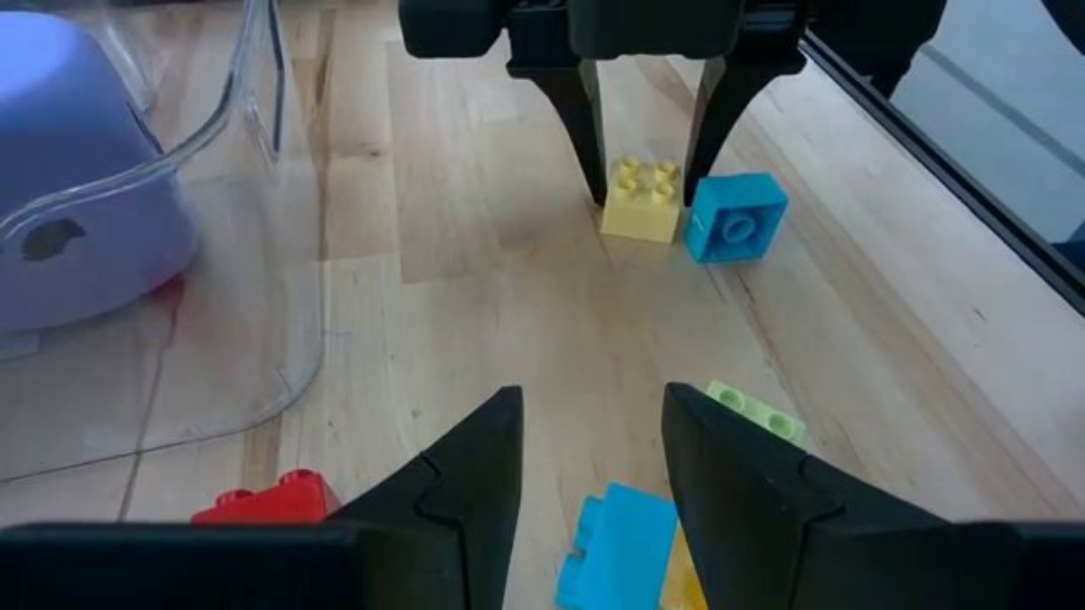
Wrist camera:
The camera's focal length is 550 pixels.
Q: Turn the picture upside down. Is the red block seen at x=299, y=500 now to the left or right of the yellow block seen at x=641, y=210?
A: Right.
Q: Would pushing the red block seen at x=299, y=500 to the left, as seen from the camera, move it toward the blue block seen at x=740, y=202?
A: No.
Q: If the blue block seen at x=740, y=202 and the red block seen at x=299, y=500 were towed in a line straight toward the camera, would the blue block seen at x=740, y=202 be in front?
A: No.
